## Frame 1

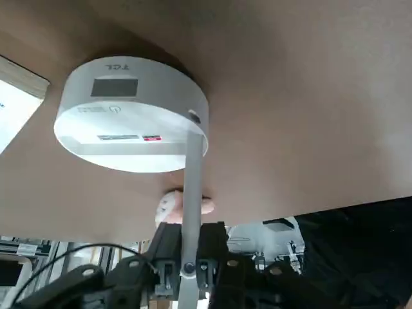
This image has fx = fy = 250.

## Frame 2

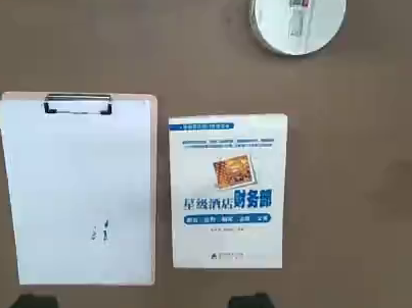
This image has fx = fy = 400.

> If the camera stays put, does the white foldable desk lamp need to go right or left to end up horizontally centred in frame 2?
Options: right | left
left
